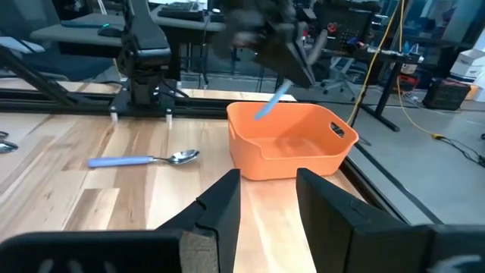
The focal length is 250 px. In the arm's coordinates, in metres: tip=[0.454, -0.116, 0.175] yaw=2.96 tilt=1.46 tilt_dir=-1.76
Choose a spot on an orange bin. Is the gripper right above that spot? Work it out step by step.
Orange bin: at (292, 140)
Where the gripper would land: below the picture
Offset right in the picture ≈ 0.103 m
Offset up in the picture ≈ 0.357 m
Picture right, in the arm's axes = (cos(yaw), sin(yaw)) = (cos(2.96), sin(2.96)) = (-0.984, 0.181)
Picture up, in the arm's axes = (-sin(yaw), cos(yaw)) = (-0.181, -0.984)
Move = offset right · picture right + offset up · picture up = 0.103 · (-0.984, 0.181) + 0.357 · (-0.181, -0.984) = (-0.166, -0.333) m
Target = tip + move = (0.454, -0.116) + (-0.166, -0.333) = (0.288, -0.449) m
Distance to move = √((-0.166)² + (-0.333)²) = 0.372 m
Lined up (within 0.02 m)? 0.372 ≥ 0.02, so no
